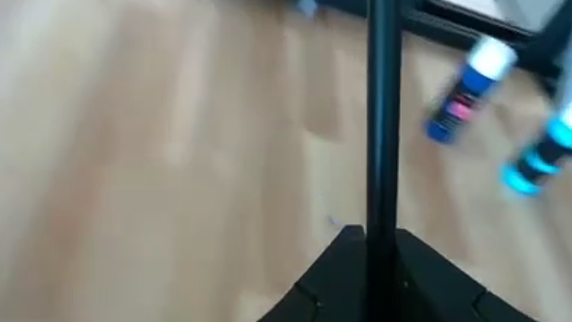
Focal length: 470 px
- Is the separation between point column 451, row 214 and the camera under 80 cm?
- yes
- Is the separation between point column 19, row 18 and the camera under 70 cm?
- yes
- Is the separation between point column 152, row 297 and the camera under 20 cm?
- no
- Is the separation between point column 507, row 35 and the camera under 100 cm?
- yes
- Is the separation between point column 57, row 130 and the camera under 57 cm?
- yes
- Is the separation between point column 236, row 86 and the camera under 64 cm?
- yes
